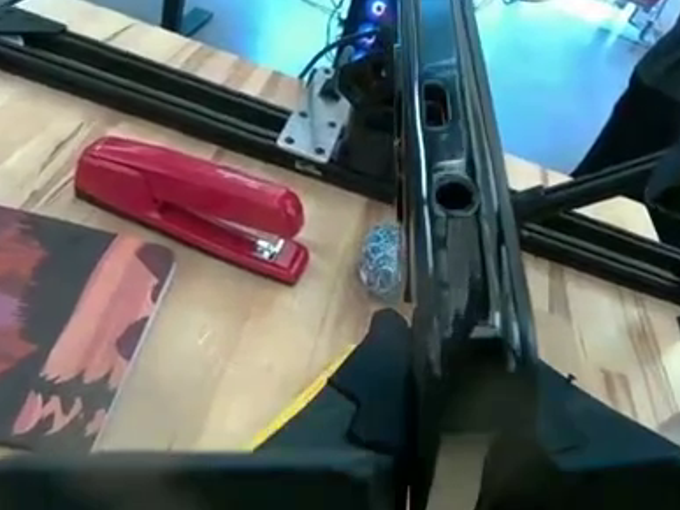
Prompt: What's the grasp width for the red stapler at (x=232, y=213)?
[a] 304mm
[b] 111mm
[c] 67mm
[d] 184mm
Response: c

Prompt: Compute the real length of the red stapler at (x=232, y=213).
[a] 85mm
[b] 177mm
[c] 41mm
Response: b

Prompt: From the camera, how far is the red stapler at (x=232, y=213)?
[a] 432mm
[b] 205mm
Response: a

